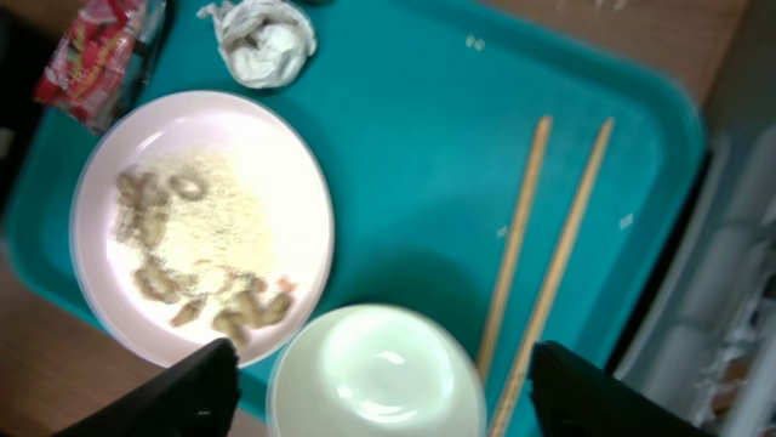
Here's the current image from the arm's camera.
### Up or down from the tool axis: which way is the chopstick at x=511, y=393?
down

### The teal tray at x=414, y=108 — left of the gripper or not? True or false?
false

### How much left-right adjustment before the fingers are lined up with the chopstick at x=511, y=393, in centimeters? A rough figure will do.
right by 8 centimeters

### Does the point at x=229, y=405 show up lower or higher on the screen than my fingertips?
lower

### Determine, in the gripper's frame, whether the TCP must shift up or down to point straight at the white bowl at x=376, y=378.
down

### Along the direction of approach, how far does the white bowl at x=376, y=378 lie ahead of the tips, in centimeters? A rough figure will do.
12 centimeters

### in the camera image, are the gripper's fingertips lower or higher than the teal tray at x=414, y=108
lower

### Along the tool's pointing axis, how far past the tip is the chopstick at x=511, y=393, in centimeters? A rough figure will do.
11 centimeters

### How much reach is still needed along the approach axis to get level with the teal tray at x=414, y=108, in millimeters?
197 millimeters

